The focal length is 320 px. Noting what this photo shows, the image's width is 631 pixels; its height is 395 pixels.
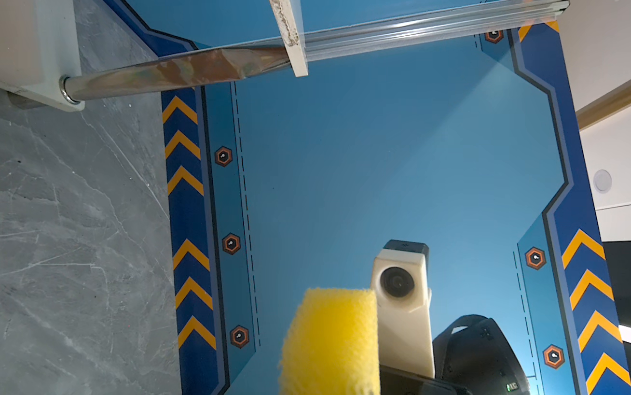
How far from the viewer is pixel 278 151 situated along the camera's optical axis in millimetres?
786

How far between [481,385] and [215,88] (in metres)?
0.791

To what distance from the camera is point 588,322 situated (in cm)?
66.4

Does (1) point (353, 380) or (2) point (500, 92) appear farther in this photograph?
(2) point (500, 92)

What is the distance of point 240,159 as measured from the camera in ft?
2.595

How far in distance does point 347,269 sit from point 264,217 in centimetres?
22.5

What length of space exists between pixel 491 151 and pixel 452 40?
0.266m

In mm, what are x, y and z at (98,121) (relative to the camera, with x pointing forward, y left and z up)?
(538, 345, 112)

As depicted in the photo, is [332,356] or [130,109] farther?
[130,109]

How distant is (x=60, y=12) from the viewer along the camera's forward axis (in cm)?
40.4

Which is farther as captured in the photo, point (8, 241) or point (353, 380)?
point (8, 241)

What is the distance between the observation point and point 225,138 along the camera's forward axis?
802 mm

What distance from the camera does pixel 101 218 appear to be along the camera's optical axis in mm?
511

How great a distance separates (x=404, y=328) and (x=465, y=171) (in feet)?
2.029

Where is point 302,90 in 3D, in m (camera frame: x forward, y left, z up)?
(0.802, 0.031, 0.241)

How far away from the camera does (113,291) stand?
0.510 meters

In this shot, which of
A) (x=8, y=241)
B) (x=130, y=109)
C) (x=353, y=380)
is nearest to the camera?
(x=353, y=380)

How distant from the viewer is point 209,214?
776 mm

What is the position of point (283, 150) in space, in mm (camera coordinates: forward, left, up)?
(785, 76, 102)

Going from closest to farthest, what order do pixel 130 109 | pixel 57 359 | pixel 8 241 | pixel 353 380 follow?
1. pixel 353 380
2. pixel 8 241
3. pixel 57 359
4. pixel 130 109

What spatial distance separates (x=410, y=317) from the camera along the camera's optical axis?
20.3 cm

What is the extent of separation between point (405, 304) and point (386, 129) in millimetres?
614

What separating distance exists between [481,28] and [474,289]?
0.564 meters
